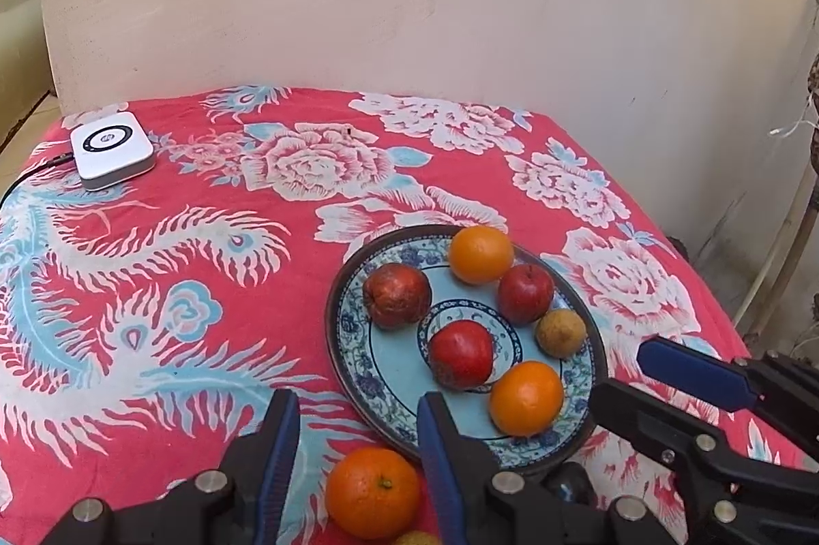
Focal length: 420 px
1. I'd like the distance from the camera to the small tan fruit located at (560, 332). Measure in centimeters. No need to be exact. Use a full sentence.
From the viewpoint of this photo, the small tan fruit located at (560, 332) is 19 cm away.
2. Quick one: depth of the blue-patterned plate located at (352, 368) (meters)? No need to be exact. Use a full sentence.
The camera is separated from the blue-patterned plate located at (352, 368) by 0.18 m.
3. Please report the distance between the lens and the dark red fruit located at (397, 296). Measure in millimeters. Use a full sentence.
The dark red fruit located at (397, 296) appears at a camera distance of 183 mm.
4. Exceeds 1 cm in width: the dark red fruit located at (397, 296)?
Yep.
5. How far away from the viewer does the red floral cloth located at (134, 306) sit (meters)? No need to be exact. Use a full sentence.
From where the picture was taken, the red floral cloth located at (134, 306) is about 0.20 m away.
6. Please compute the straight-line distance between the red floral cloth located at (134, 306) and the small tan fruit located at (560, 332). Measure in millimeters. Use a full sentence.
The small tan fruit located at (560, 332) lies at a distance from the red floral cloth located at (134, 306) of about 216 mm.
